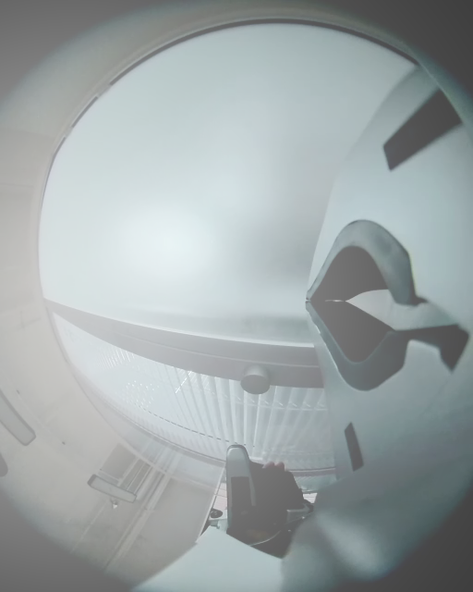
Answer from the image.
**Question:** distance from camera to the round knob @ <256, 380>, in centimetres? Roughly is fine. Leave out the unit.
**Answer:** 14

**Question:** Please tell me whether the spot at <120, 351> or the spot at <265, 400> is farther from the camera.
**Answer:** spot at <120, 351>

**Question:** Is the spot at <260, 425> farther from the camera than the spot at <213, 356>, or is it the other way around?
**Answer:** spot at <260, 425>

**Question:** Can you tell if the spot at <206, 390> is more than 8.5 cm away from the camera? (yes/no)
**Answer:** Yes

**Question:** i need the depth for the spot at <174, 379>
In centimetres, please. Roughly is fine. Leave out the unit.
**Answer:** 22

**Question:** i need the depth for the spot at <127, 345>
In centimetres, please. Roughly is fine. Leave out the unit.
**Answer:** 19

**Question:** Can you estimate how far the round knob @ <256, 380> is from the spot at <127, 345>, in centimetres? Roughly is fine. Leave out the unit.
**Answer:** 21

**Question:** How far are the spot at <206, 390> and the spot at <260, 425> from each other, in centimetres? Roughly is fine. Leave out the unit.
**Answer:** 13

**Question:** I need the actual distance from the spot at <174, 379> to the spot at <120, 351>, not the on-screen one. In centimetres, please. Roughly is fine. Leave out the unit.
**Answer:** 14

